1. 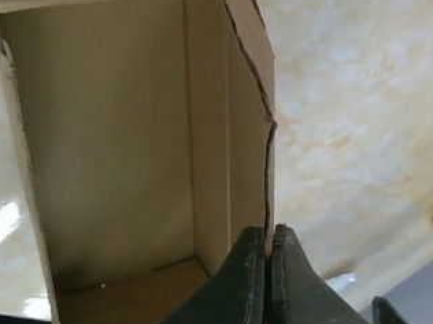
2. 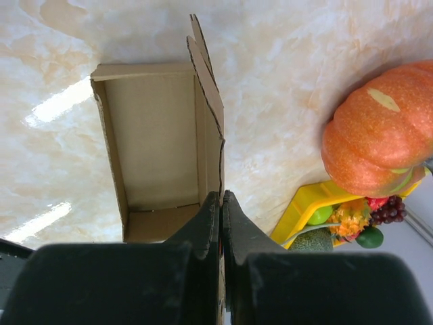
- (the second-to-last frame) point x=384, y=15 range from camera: 34.1 centimetres
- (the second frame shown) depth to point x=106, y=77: 20.7 centimetres
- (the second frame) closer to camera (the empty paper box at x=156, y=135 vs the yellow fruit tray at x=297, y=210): the empty paper box
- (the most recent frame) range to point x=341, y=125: 37.6 centimetres
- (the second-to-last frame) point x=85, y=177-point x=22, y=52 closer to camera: point x=22, y=52
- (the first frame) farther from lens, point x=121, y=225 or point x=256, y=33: point x=121, y=225
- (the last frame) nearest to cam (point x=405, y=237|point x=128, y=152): point x=128, y=152
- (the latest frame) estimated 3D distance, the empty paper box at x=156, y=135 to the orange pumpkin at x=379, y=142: 27.6 centimetres
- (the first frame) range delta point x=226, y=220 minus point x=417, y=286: -50.3 centimetres
